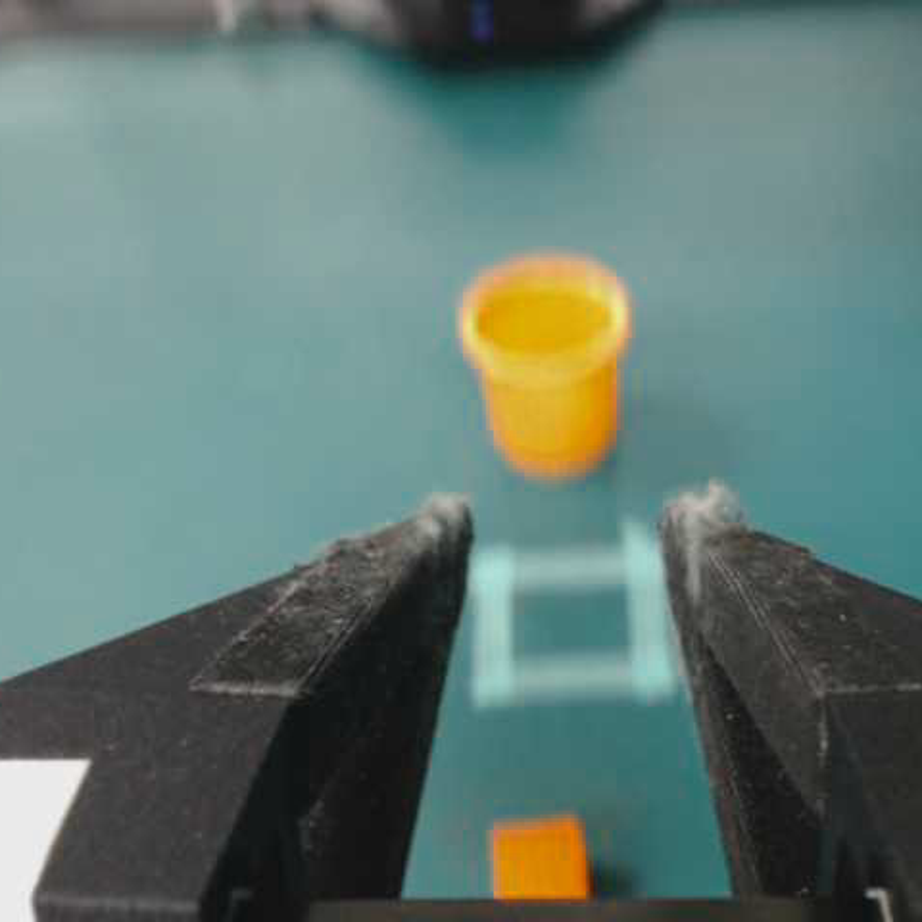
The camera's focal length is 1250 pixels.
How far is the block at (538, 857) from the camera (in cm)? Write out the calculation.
True span ≈ 2.6 cm
Edge pixels: (492, 857), (588, 857)
Span in the image = 588 − 492 = 96 px
Depth = focal length × true span ÷ span in the image = 1250 × 2.6 ÷ 96 = 33.9 cm
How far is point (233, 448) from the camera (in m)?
0.506
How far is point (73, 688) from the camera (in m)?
0.087
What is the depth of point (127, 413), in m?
0.524
